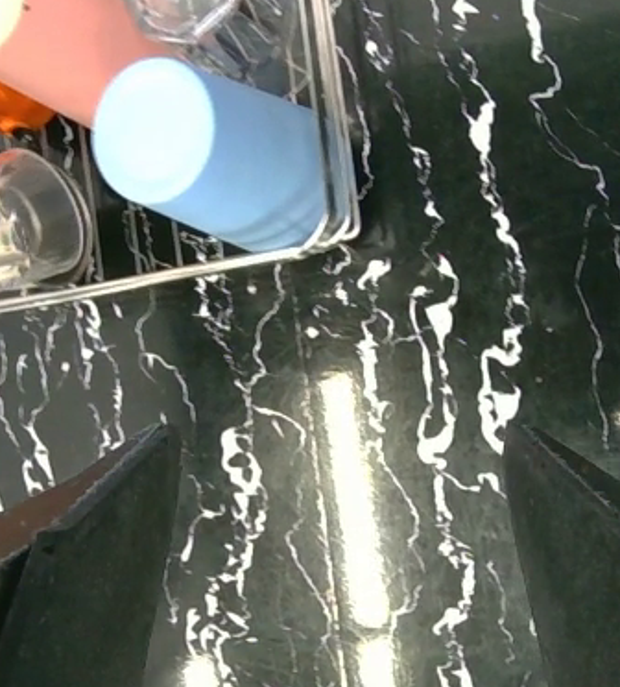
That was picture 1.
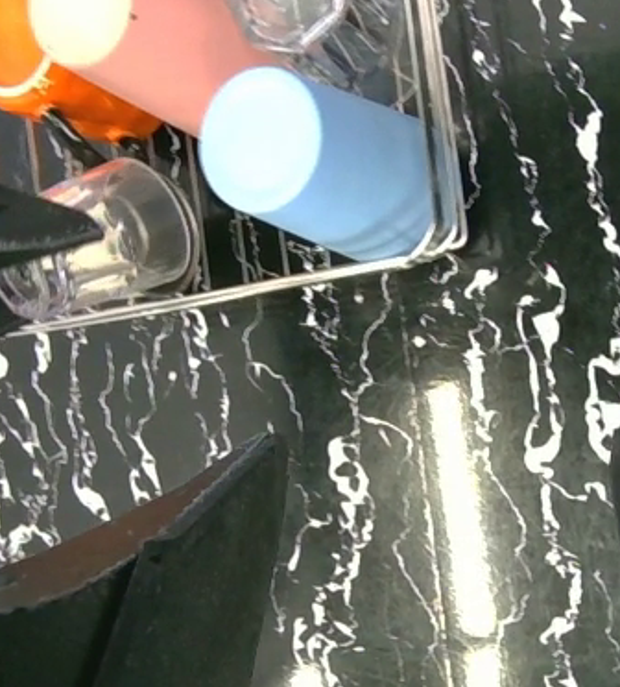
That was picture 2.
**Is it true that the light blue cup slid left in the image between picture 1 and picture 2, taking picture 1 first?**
no

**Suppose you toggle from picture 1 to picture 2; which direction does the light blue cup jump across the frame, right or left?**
right

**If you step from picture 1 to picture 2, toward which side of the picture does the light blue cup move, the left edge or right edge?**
right edge

